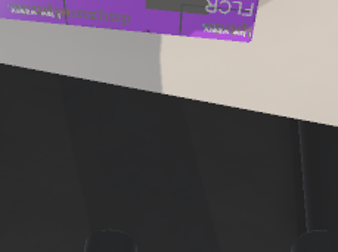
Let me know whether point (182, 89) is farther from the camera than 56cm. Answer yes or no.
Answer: no
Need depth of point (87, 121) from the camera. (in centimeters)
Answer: Close to 77.0cm.
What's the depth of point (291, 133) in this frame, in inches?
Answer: 32.3in or so.
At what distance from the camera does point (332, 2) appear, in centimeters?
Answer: Around 27.8cm.
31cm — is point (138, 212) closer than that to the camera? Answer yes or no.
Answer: no
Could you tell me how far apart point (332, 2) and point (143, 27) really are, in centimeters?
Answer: ~9.2cm
